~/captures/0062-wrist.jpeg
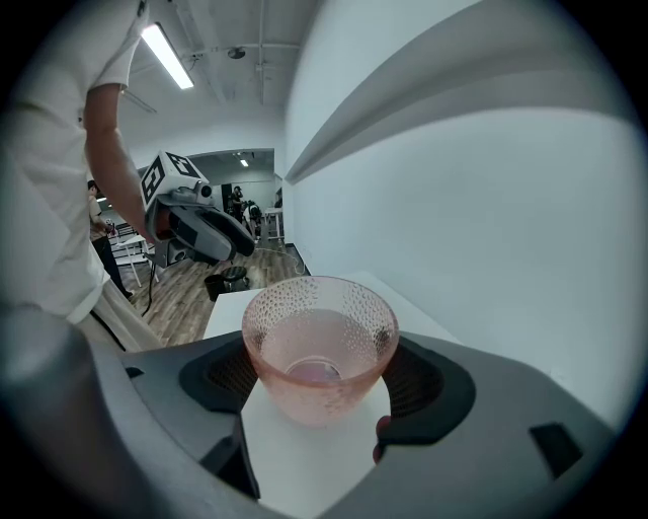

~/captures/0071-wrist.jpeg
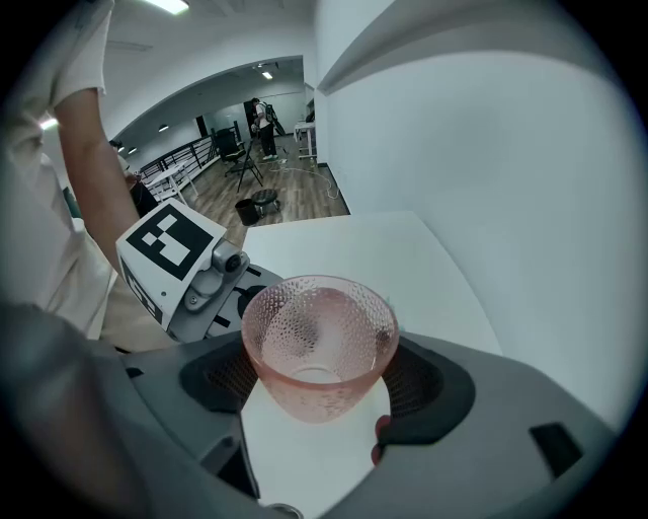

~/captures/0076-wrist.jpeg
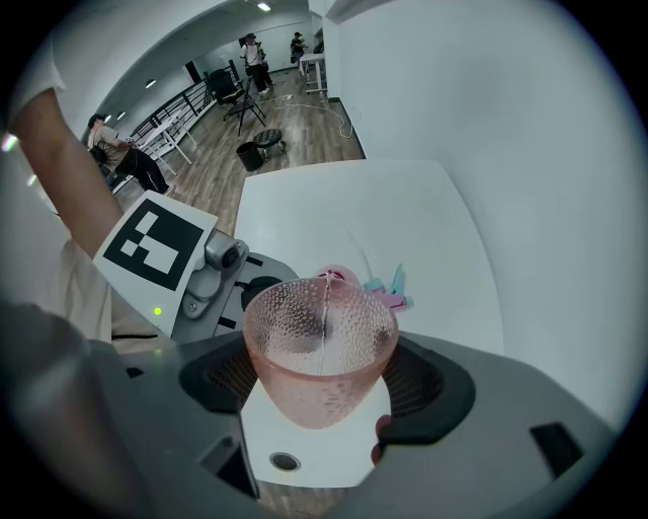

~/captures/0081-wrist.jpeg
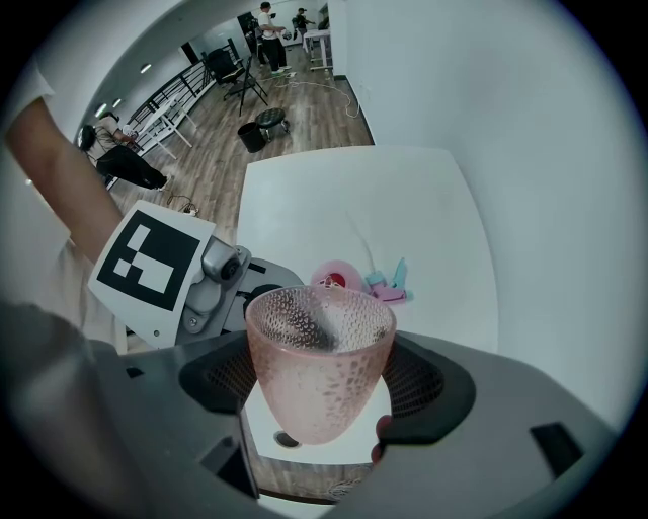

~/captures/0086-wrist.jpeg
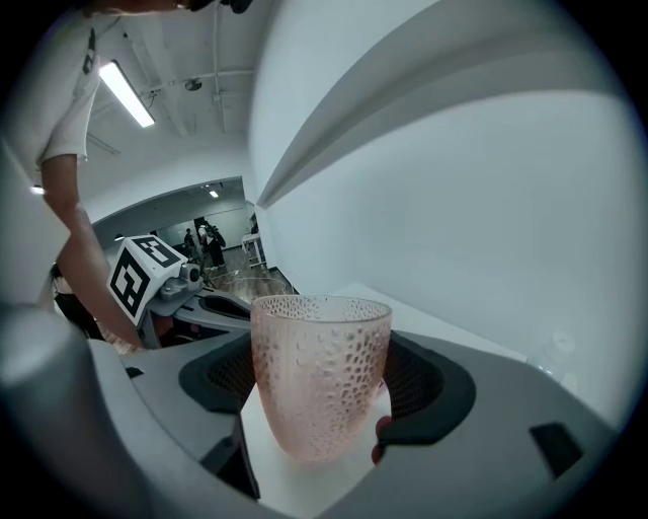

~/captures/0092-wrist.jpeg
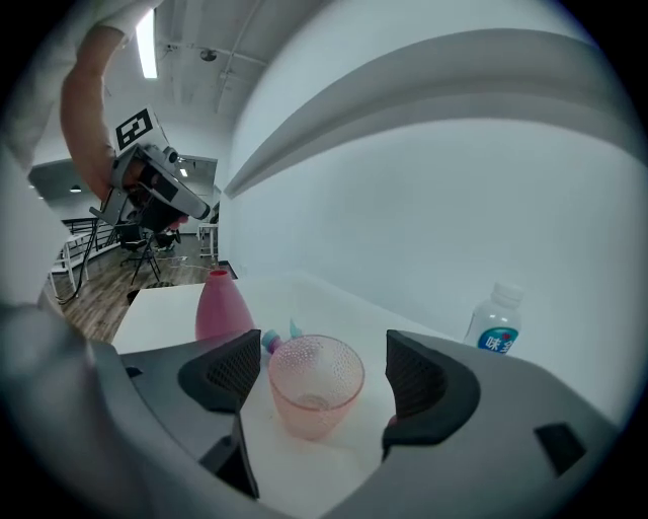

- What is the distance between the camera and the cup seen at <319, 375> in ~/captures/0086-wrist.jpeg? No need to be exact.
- Looking through the camera, the cup seen at <319, 375> in ~/captures/0086-wrist.jpeg is about 5 cm away.
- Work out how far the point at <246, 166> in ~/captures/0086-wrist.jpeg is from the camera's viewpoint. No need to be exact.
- The z-distance from the camera to the point at <246, 166> in ~/captures/0086-wrist.jpeg is 266 cm.
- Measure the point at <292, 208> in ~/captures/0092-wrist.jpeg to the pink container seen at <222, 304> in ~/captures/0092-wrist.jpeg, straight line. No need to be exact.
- The straight-line distance between the point at <292, 208> in ~/captures/0092-wrist.jpeg and the pink container seen at <222, 304> in ~/captures/0092-wrist.jpeg is 79 cm.
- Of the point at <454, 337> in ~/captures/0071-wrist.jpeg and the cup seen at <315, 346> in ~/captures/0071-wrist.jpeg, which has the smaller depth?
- The nearer to the camera, of the point at <454, 337> in ~/captures/0071-wrist.jpeg and the cup seen at <315, 346> in ~/captures/0071-wrist.jpeg, is the cup seen at <315, 346> in ~/captures/0071-wrist.jpeg.
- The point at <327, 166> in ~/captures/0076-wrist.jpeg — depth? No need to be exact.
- Judging by eye, the point at <327, 166> in ~/captures/0076-wrist.jpeg is 39 cm from the camera.
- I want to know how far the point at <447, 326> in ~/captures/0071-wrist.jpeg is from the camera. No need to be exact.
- The point at <447, 326> in ~/captures/0071-wrist.jpeg sits 26 cm from the camera.
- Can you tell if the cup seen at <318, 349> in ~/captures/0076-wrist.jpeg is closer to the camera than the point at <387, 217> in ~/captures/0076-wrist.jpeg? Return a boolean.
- True
